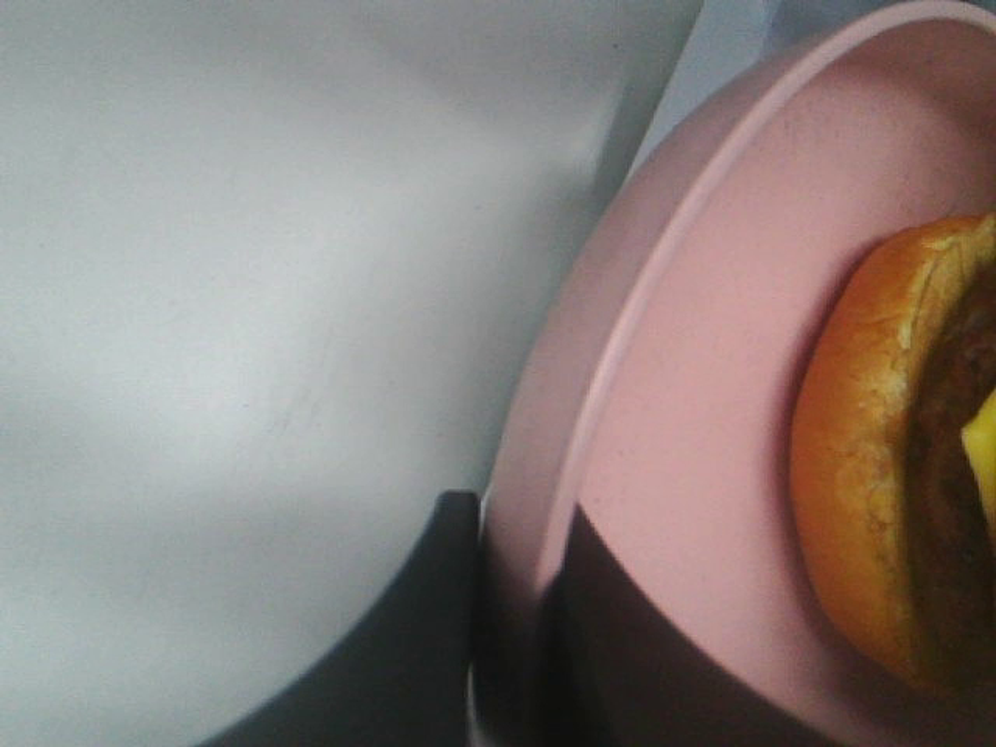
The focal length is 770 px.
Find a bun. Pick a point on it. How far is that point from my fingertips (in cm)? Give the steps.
Where the fingertips would meet: pixel (499, 545), depth: about 12.0 cm
Bun: pixel (872, 469), depth: about 13.7 cm
Forward = object depth - fingertip depth = 13.7 - 12.0 = 1.7 cm
Right of the fingertips: about 6.5 cm
Down from the fingertips: about -0.9 cm
Total distance = sqrt(forward^2 + right^2 + down^2) = sqrt(1.7^2 + 6.5^2 + (-0.9)^2) = 6.8 cm
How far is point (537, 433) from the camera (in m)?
0.09
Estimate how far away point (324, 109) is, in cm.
19.5
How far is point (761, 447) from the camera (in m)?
0.15
